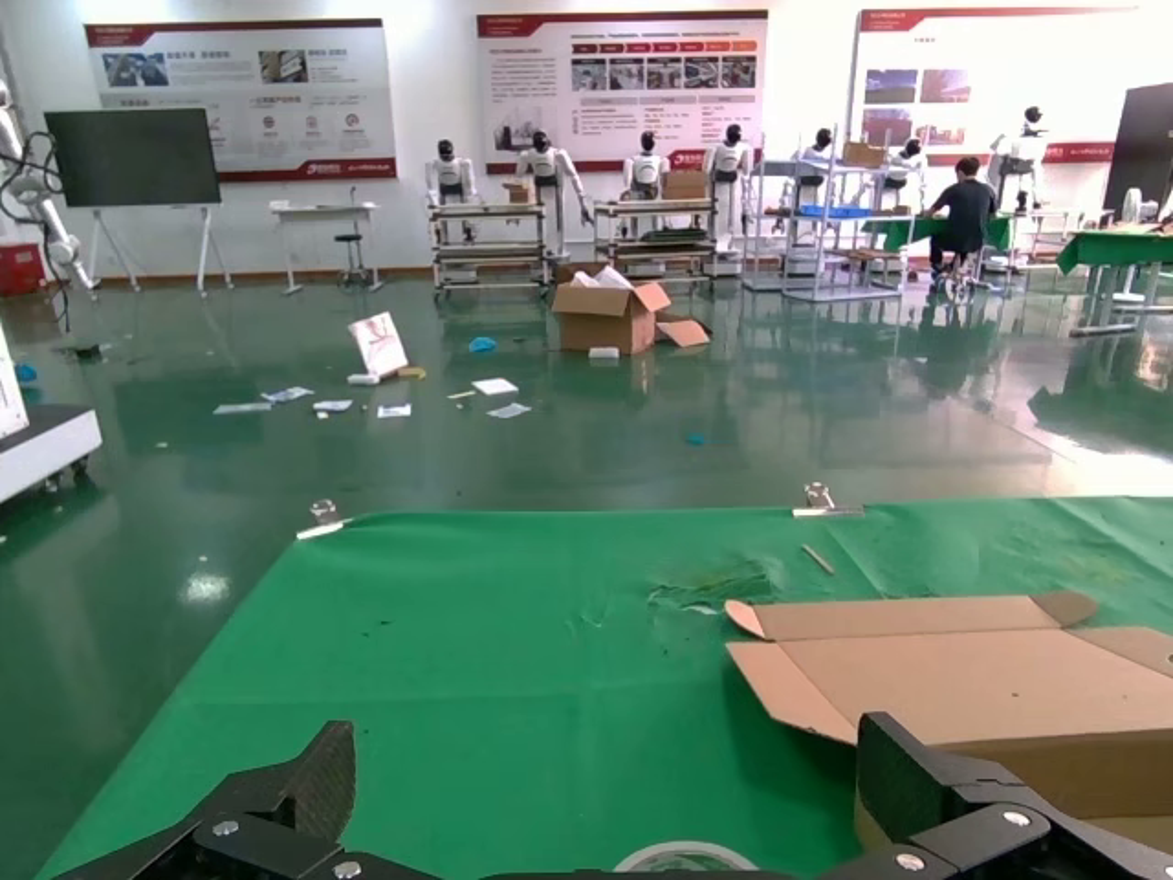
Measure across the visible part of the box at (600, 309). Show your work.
Actual size ≈ 61.1 cm
Opposite edges: (552, 307), (655, 312)
Size in the image = sqrt((655 - 552)^2 + (312 - 307)^2) = 103 px
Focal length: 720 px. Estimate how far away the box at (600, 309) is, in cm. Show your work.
Distance from the camera = focal length * actual size / size in the image = 720 * 61.1 / 103 = 427.1 cm
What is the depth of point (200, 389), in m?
3.666
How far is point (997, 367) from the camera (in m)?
3.935
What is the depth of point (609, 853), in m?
0.401
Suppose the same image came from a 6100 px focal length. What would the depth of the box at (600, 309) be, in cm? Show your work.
Distance from the camera = focal length * actual size / size in the image = 6100 * 61.1 / 103 = 3618.5 cm
